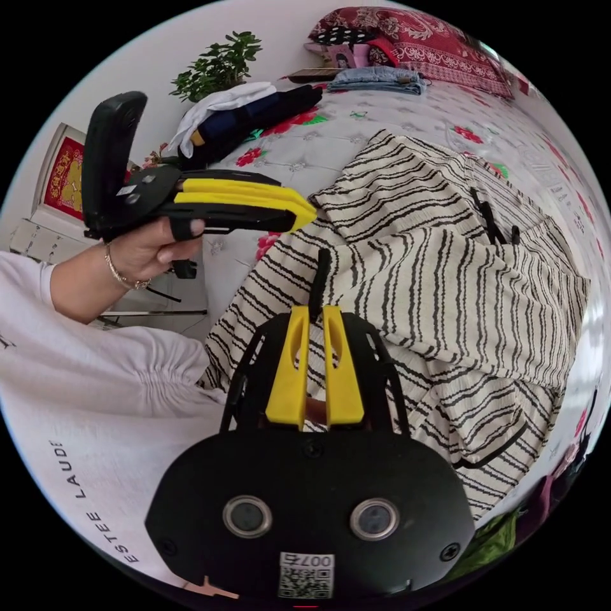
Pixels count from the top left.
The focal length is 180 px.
> What's the range from the camera to point (347,186)? Answer in a sentence.
Point (347,186) sits 27.9 cm from the camera.
> What's farther from the viewpoint: point (238,295) or point (270,435)? Answer in a sentence.
Ranking point (238,295) and point (270,435) by depth, the farther comes out as point (238,295).
> Say whether point (457,265) sits closer to the lens than point (401,174) does. Yes or no?
yes
> Range to point (354,369)? Answer in a sentence.
The camera's distance to point (354,369) comes out to 7.5 cm.
> What's the spatial distance between point (457,265) and point (238,295)? Answer in a sentence.
The real-world distance between point (457,265) and point (238,295) is approximately 34.6 cm.
> Point (280,165) is how far from the camera? Answer in a sentence.
The camera sees point (280,165) at a depth of 36.9 cm.
